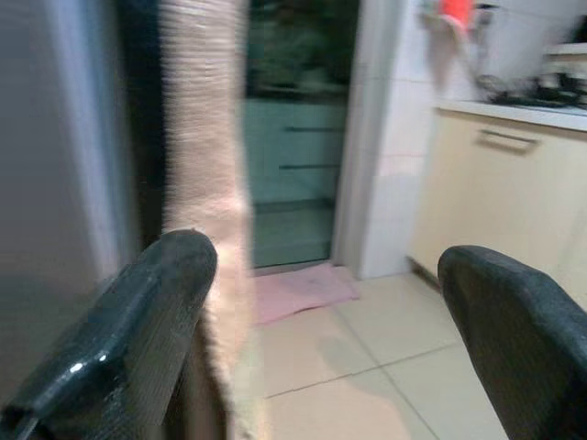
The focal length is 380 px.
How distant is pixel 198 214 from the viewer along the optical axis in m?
0.124

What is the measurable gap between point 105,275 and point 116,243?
1.1cm

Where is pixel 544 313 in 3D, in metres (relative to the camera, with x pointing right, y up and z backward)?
(0.043, -0.016, -0.064)

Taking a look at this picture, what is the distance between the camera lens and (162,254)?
0.262 ft

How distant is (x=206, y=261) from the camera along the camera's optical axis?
0.308 feet

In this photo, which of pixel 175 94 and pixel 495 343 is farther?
pixel 175 94

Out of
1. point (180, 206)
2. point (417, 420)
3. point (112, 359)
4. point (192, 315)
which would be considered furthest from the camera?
point (417, 420)

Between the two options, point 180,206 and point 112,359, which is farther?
point 180,206

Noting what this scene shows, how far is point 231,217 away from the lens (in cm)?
13.4

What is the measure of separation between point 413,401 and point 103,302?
3.551 feet

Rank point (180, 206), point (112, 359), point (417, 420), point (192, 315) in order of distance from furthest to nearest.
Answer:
point (417, 420) > point (180, 206) > point (192, 315) > point (112, 359)

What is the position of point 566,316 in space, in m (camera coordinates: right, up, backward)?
(0.046, -0.016, -0.062)

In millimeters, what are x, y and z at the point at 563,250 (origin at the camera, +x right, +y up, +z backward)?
(718, -76, -985)

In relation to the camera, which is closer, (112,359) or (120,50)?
(112,359)

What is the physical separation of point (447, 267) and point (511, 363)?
0.103 feet

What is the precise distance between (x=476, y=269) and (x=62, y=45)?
0.115 m

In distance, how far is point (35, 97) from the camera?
0.313ft

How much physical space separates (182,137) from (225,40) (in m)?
0.033

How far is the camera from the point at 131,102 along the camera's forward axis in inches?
4.13

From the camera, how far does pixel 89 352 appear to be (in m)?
0.056

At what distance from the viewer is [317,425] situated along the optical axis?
2.940 ft

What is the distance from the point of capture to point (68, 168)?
0.343 ft

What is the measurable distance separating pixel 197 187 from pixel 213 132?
19 millimetres
